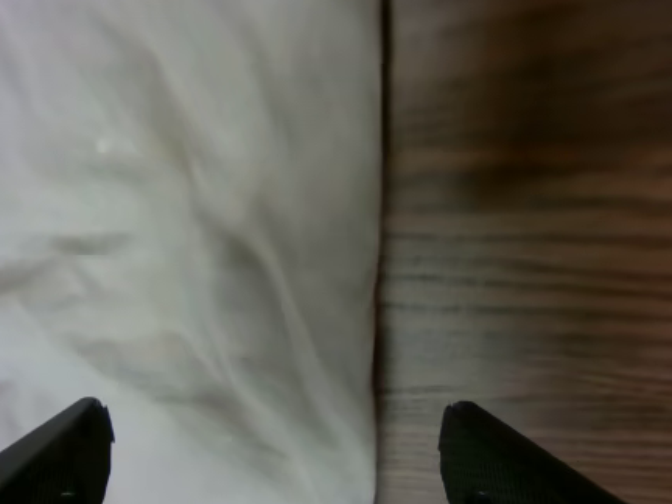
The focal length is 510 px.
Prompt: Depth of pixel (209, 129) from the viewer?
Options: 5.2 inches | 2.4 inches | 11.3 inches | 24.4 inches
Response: 5.2 inches

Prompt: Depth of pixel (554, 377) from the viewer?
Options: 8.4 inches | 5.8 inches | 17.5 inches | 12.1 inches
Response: 5.8 inches

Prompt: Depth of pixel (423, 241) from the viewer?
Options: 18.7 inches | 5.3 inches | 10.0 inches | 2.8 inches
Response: 5.3 inches

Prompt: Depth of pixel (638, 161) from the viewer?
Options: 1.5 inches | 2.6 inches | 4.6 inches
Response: 4.6 inches

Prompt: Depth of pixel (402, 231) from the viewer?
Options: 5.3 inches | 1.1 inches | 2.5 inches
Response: 5.3 inches

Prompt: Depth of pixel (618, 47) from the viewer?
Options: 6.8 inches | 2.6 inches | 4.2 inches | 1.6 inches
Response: 4.2 inches

